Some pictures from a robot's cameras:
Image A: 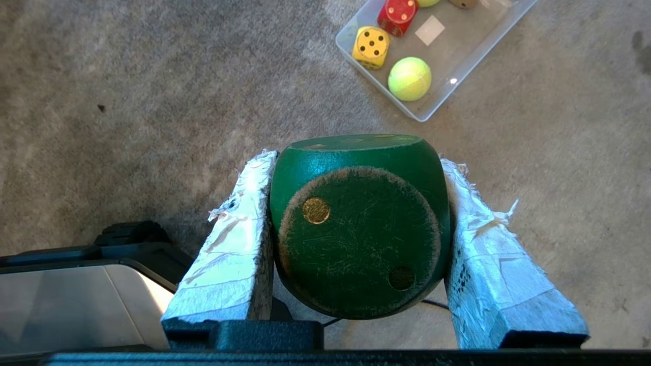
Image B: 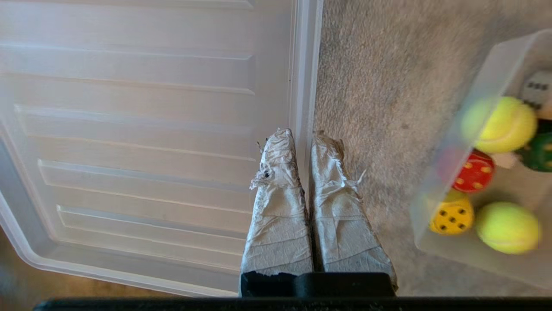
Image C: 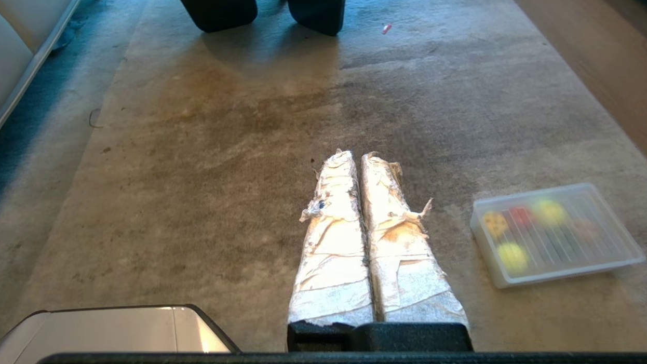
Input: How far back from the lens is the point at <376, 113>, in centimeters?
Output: It's 98.7 cm away.
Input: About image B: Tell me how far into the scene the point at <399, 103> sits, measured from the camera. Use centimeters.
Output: The depth is 37.2 cm.
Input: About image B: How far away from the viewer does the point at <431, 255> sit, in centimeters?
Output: About 43.3 cm from the camera.
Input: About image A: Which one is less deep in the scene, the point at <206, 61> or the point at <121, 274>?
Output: The point at <121, 274> is nearer the lens.
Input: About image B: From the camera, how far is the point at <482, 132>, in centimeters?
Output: 30.7 cm.
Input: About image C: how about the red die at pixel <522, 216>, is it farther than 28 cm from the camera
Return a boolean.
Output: True
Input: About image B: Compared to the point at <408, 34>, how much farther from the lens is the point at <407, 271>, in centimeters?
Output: The gap is 10.4 cm.
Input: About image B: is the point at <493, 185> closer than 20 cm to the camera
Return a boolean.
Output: False
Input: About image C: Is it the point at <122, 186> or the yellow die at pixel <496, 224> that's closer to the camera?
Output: The yellow die at pixel <496, 224> is nearer the lens.
